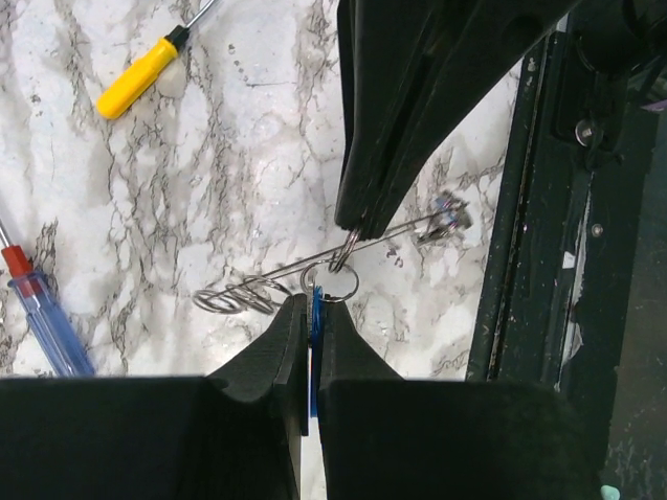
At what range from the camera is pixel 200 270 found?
350 mm

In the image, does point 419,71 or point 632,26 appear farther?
point 632,26

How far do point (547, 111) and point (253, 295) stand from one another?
0.337 m

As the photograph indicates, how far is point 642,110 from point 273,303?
16.63 inches

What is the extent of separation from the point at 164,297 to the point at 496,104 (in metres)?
0.357

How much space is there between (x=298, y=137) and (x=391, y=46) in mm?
285

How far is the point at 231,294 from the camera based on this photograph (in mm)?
352

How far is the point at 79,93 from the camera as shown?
34.5cm

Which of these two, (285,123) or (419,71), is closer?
(419,71)

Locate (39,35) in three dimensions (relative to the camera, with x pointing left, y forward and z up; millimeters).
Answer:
(246, 344, 180)

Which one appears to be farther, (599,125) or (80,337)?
(599,125)

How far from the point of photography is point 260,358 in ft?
0.289

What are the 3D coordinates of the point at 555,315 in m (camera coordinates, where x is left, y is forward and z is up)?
(-0.216, 0.394, -0.064)

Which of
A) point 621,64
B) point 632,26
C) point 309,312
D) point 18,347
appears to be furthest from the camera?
point 621,64

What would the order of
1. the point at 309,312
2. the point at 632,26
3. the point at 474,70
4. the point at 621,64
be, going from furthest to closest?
the point at 621,64 > the point at 632,26 > the point at 309,312 > the point at 474,70

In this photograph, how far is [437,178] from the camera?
38.6 centimetres

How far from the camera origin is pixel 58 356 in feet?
1.027

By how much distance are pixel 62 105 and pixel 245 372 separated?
36.7cm

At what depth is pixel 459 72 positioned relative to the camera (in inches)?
3.73

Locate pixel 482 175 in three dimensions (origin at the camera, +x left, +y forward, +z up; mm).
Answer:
(-143, 392, 72)

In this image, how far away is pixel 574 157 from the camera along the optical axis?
40.7 centimetres

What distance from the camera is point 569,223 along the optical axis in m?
0.402

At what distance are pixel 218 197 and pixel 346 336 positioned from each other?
0.282 m
